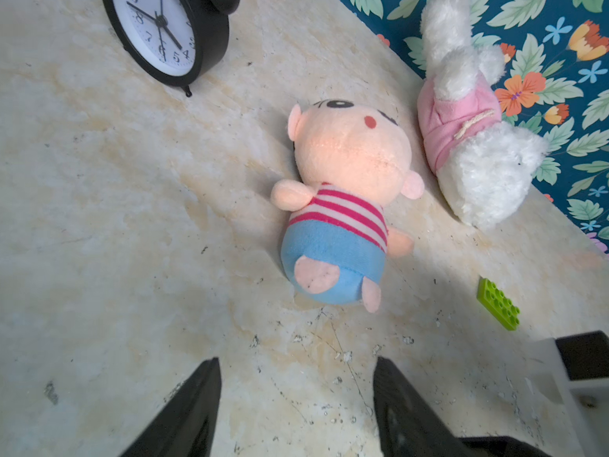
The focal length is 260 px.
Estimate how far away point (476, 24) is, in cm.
42.0
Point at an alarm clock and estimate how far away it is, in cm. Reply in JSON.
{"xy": [171, 26], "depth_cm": 20.4}
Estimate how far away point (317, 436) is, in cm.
19.7
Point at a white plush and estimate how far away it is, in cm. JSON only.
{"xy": [484, 178], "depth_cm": 29.8}
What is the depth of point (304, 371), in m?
0.209
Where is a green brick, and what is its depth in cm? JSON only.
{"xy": [490, 295], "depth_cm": 33.2}
